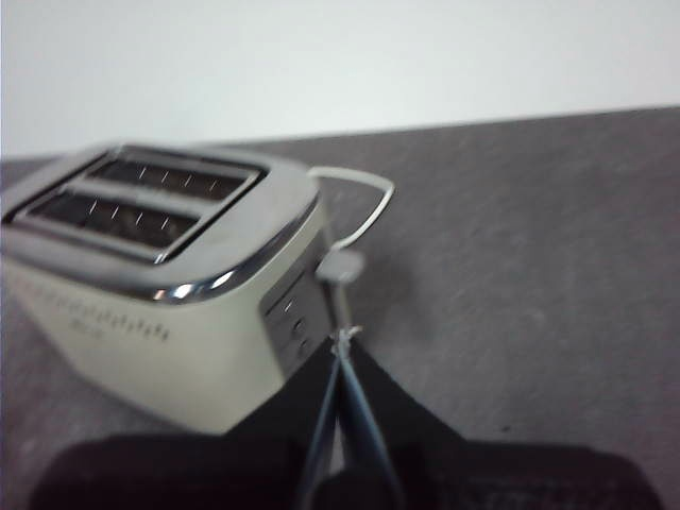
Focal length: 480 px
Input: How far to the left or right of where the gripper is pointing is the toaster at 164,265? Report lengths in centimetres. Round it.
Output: Left 10 cm
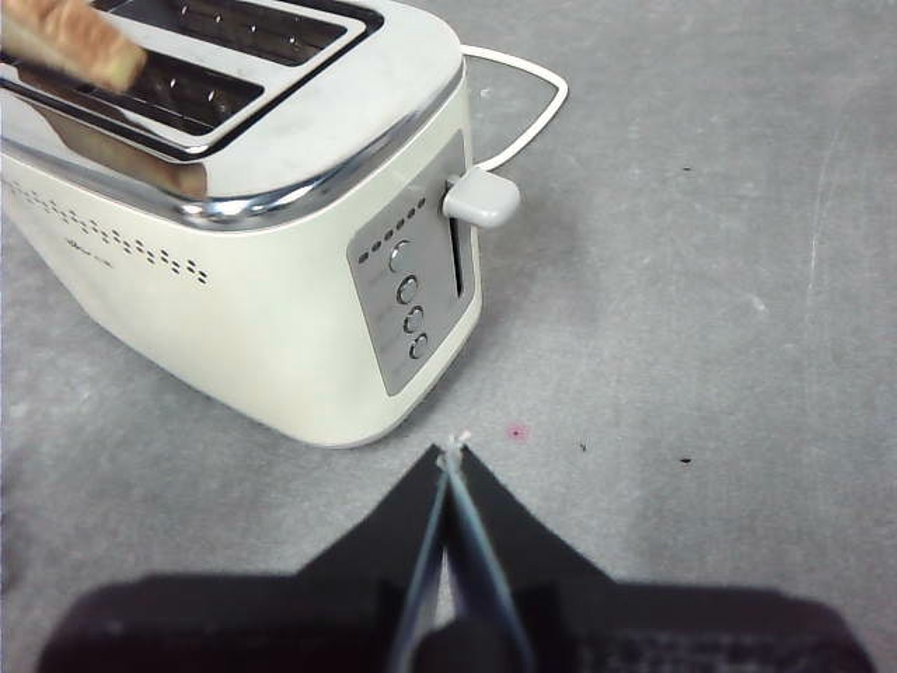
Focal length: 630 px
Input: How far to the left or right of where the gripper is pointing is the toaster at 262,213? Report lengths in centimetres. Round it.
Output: Left 7 cm
